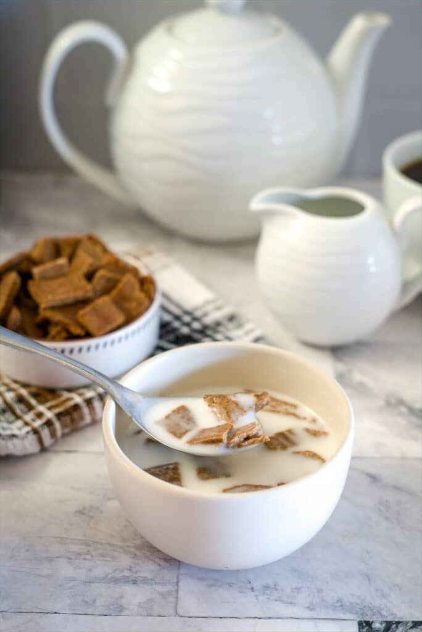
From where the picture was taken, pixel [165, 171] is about 79.5cm away.
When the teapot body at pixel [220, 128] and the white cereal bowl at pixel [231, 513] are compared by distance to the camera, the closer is the white cereal bowl.
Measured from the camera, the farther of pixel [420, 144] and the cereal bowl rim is pixel [420, 144].
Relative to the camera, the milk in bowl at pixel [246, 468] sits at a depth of 57.0cm.
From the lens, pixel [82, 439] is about 65.3cm away.
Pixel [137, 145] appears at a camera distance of 80.4cm.
